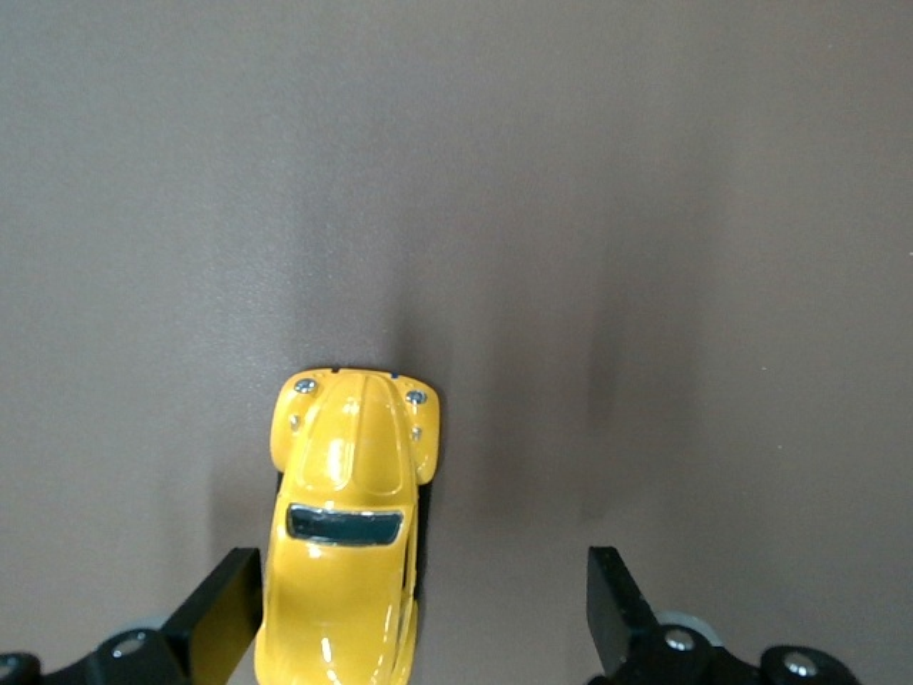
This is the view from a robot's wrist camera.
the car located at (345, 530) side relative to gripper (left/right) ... left
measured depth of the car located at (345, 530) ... 143 mm
